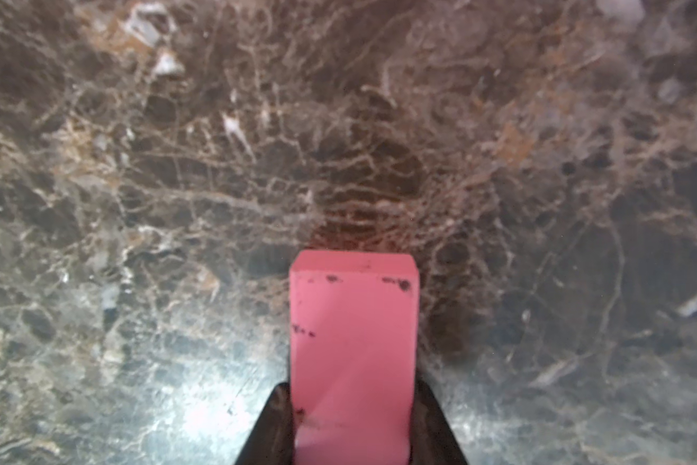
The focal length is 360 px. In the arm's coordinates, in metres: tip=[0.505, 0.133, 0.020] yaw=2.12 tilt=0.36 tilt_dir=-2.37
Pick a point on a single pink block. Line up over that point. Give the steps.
Single pink block: at (353, 336)
Going straight down, the gripper lands at: (348, 398)
Offset right in the image ≈ 0.002 m
Offset up in the image ≈ 0.022 m
Image right, in the arm's axes = (cos(yaw), sin(yaw)) = (cos(2.12), sin(2.12)) = (-0.522, 0.853)
Image up, in the arm's axes = (-sin(yaw), cos(yaw)) = (-0.853, -0.522)
Move = offset right × image right + offset up × image up = 0.002 × (-0.522, 0.853) + 0.022 × (-0.853, -0.522) = (-0.020, -0.010) m
Target = tip + move = (0.505, 0.133) + (-0.020, -0.010) = (0.485, 0.123) m
Distance to move = √((-0.020)² + (-0.010)²) = 0.022 m
Lined up to begin with (within 0.02 m)? 0.022 ≥ 0.02, so no
